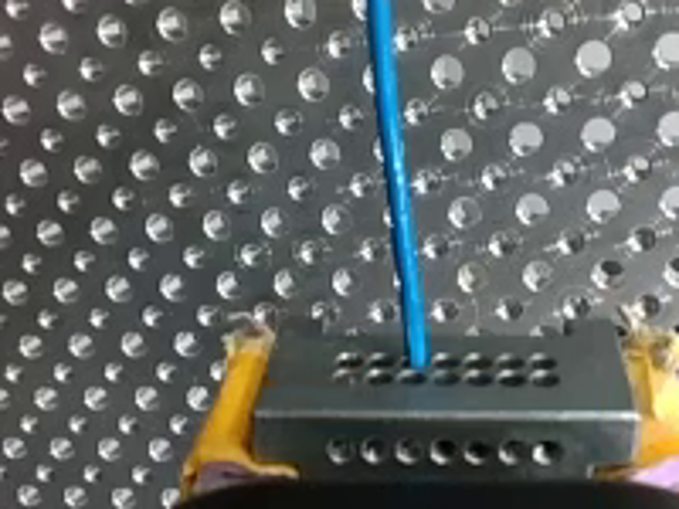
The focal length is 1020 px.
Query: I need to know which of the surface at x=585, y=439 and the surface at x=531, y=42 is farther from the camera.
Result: the surface at x=531, y=42
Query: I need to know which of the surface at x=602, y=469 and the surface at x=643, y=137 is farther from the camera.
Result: the surface at x=643, y=137
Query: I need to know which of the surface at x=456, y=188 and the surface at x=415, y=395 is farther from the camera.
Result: the surface at x=456, y=188
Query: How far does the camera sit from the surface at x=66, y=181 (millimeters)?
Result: approx. 344 mm
